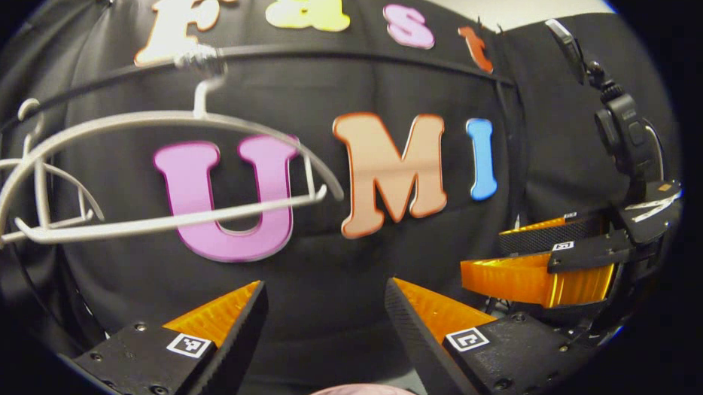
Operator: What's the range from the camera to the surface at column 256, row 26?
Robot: ~392mm.
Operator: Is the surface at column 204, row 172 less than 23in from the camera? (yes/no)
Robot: Yes.
